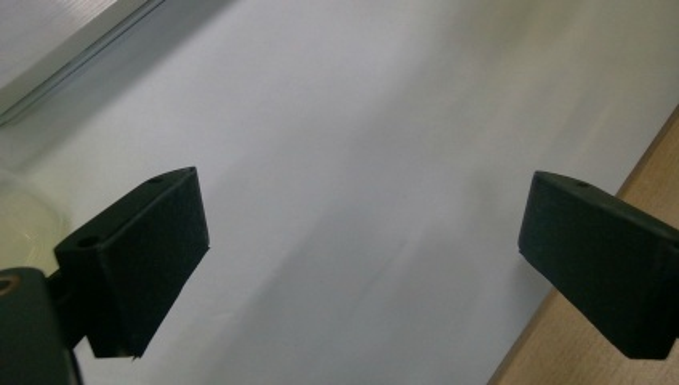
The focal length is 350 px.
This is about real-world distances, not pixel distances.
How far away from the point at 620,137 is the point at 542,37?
56 mm

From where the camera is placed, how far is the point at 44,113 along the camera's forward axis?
0.610ft

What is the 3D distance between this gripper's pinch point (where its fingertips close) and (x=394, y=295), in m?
0.03

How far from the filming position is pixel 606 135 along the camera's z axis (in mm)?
129

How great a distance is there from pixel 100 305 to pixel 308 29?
160 millimetres

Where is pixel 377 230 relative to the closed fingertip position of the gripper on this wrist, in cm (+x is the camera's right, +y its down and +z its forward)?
(0.4, 1.2, 1.6)

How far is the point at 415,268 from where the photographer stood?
0.393 ft

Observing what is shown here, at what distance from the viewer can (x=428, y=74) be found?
6.08 inches

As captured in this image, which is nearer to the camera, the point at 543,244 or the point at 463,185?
the point at 543,244

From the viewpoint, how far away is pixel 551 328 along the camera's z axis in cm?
11.7

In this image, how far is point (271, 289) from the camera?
0.12 meters

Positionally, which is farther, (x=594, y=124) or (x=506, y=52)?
(x=506, y=52)

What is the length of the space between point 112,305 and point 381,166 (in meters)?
0.10

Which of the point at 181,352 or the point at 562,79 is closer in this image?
the point at 181,352

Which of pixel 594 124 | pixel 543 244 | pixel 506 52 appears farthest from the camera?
pixel 506 52

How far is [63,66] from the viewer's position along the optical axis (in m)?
0.19

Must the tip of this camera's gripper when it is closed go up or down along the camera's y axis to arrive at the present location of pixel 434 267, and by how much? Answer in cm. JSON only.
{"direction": "down", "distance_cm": 2.3}

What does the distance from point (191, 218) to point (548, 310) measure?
0.12m

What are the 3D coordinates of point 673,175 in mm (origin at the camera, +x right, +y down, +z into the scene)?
(129, -7, 134)

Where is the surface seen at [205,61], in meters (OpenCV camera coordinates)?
(-0.070, -0.069, 0.182)

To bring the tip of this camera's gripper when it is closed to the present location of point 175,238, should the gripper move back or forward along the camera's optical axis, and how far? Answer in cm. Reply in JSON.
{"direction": "back", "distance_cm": 3.0}

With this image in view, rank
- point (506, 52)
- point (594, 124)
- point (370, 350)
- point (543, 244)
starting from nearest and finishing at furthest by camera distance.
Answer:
1. point (543, 244)
2. point (370, 350)
3. point (594, 124)
4. point (506, 52)

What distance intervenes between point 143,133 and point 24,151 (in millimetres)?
67

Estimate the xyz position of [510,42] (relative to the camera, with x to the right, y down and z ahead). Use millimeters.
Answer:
(76, -67, 154)

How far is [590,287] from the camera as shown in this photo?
0.07 metres

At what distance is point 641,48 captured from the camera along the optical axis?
142 mm
